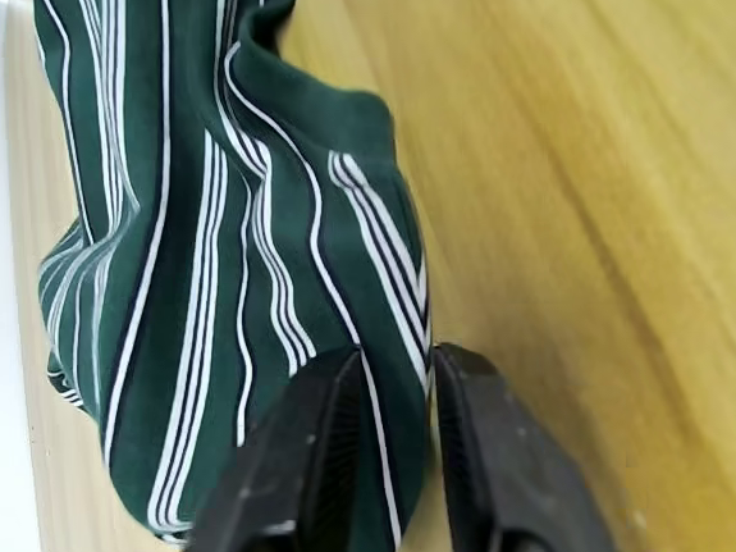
So how far is the spot at (x=544, y=224) from the spot at (x=412, y=137) in inches? Tell me briefly. -> About 1.8 inches apart.
So how far away from us is the spot at (x=594, y=377) in this picture in inches? Tell me briefly. -> Estimated at 2.8 inches.
Depth estimate for the spot at (x=391, y=80), please. [inches] Tell me briefly. -> 4.5 inches.
